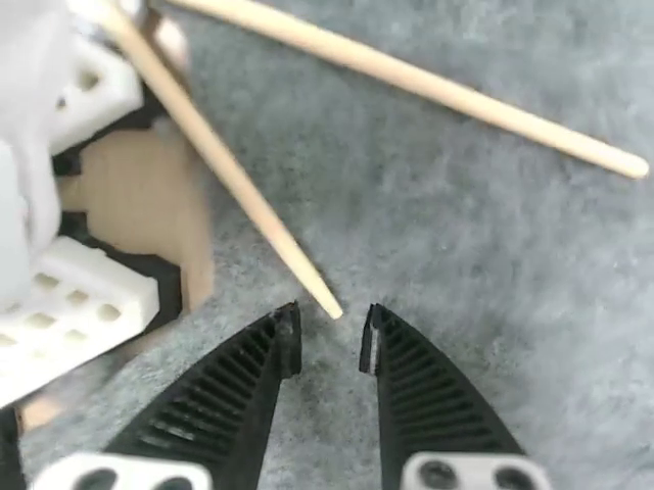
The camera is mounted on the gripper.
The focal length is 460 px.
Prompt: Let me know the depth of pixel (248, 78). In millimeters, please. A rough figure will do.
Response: 130 millimeters

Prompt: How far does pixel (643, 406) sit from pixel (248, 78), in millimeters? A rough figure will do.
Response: 170 millimeters

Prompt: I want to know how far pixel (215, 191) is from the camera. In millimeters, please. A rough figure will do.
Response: 137 millimeters

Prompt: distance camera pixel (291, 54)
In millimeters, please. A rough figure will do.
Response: 129 millimeters

